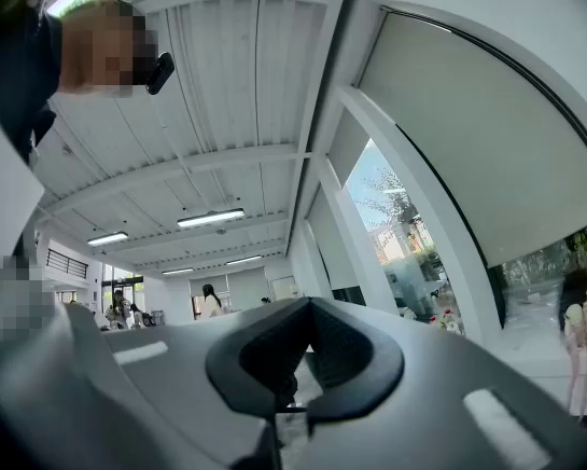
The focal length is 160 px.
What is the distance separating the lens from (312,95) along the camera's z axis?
47.04 inches

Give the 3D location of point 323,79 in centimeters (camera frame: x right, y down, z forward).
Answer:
(25.1, -149.1, 115.6)

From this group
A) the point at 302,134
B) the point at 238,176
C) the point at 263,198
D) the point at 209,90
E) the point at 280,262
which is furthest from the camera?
the point at 280,262

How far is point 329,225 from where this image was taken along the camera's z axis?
240.8 cm

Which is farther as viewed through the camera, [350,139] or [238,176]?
[238,176]

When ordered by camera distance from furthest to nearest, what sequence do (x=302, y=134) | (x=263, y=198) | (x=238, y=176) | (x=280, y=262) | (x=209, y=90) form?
(x=280, y=262)
(x=263, y=198)
(x=238, y=176)
(x=302, y=134)
(x=209, y=90)

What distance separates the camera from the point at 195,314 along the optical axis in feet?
11.908

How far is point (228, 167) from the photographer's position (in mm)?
2064

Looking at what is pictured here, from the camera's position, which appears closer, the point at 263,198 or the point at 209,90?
the point at 209,90

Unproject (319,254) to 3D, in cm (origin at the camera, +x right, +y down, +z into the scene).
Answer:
(48.8, 38.4, 307.2)

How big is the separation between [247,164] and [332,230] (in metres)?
1.518

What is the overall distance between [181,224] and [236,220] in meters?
1.137

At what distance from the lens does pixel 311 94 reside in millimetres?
1185

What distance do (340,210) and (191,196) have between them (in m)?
2.306

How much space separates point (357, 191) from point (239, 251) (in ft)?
10.916

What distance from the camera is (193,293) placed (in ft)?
12.480

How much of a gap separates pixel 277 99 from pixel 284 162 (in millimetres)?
910

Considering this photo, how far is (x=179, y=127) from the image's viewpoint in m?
1.353

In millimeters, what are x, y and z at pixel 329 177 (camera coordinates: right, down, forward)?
(385, -634, 1691)

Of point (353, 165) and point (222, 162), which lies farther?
point (222, 162)

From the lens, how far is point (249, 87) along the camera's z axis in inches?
46.37

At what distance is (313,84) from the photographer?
1098 millimetres

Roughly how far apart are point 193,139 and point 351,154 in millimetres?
1725
